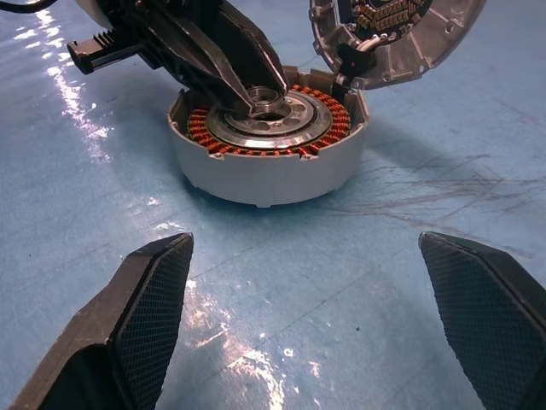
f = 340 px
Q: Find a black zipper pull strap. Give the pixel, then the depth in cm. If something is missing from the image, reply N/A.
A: N/A
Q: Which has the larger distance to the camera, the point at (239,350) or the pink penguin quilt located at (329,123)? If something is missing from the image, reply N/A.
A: N/A
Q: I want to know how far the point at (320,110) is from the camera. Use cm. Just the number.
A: 16.5
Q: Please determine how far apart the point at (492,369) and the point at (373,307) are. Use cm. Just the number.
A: 5.0
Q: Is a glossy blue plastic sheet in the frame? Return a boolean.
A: true
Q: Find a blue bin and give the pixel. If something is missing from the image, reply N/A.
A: N/A
